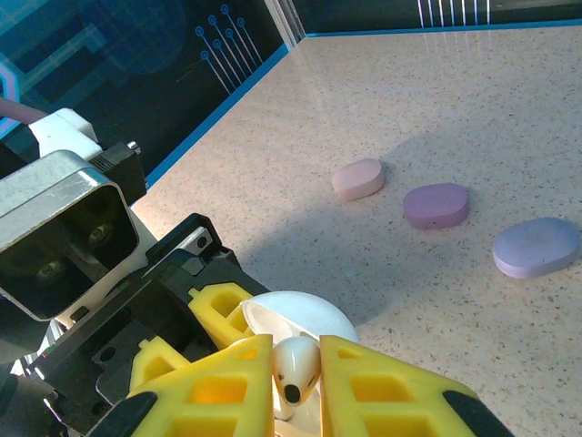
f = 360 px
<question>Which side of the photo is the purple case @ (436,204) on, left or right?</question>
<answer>right</answer>
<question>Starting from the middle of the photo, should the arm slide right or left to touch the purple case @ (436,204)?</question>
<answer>right</answer>
